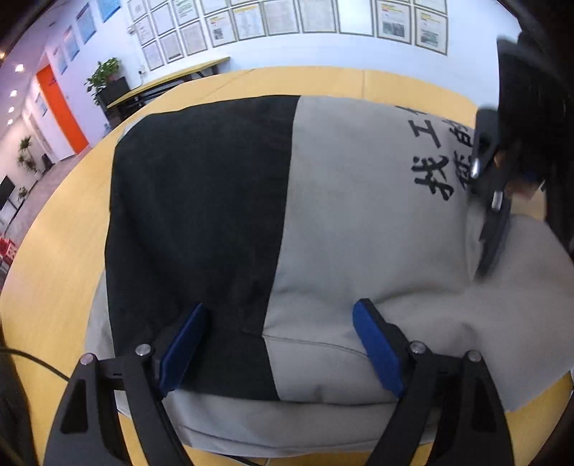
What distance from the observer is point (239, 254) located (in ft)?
0.371

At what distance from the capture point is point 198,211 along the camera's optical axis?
4.42 inches

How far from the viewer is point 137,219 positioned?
0.112 meters

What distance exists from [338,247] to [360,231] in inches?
0.55

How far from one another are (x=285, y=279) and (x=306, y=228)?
0.091 feet

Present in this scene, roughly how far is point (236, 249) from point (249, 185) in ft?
0.114

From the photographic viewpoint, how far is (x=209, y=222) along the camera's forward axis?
0.112 metres

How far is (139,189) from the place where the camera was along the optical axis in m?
0.114

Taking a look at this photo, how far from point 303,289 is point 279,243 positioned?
0.085ft

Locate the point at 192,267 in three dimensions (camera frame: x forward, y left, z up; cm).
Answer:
(11.3, 4.8, -1.5)

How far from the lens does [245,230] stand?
113mm

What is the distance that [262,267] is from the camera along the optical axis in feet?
0.366

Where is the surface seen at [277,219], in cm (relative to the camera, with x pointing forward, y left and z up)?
(11.2, 0.1, 1.1)

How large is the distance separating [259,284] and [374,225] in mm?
66

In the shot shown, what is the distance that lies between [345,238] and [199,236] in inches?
2.99

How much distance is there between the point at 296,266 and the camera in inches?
4.27

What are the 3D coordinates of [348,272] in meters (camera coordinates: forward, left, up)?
(0.103, -0.034, -0.016)

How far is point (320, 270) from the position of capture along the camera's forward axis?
0.106 metres
